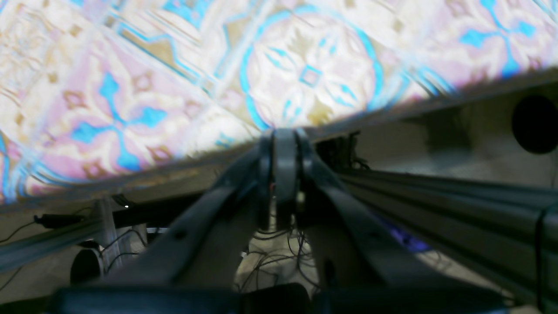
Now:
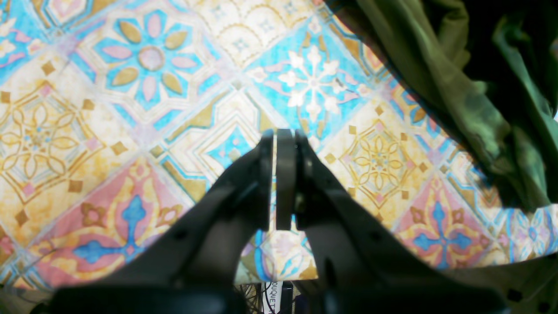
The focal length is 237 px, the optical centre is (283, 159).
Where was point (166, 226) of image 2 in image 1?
[144, 94]
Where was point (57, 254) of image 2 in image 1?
[58, 143]
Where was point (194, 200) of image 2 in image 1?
[165, 63]
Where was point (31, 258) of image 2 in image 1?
[37, 154]
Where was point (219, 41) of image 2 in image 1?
out of view
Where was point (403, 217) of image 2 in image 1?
[435, 15]
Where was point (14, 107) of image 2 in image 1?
out of view
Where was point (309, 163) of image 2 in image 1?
on the gripper
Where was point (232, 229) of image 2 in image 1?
on the gripper
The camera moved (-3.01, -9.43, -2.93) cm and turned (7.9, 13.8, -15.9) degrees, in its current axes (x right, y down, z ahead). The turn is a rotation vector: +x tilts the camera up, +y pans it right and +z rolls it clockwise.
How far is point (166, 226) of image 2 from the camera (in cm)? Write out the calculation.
Same point in image 1: (144, 94)
Lens distortion: small
Corrected for the turn = (144, 94) rotated by (-7.9, -13.8, 15.9) degrees = (86, 71)
Disparity in y = 71 - 226 = -155 px
Pixels from centre = 71 - 159 = -88 px
Depth = (focal length * move down - pixels from centre * move ahead) / disparity = (237 * (-9.43) - (-88) * (-2.93)) / (-155) = (-2234.91 - 257.84) / (-155) = -2492.75 / (-155) = 16.1 cm
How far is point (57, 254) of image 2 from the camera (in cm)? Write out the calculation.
Same point in image 1: (58, 143)
Lens distortion: small
Corrected for the turn = (58, 143) rotated by (-7.9, -13.8, 15.9) degrees = (-63, 86)
Disparity in y = 86 - 254 = -168 px
Pixels from centre = 86 - 159 = -73 px
Depth = (focal length * move down - pixels from centre * move ahead) / disparity = (237 * (-9.43) - (-73) * (-2.93)) / (-168) = (-2234.91 - 213.89) / (-168) = -2448.8 / (-168) = 14.6 cm
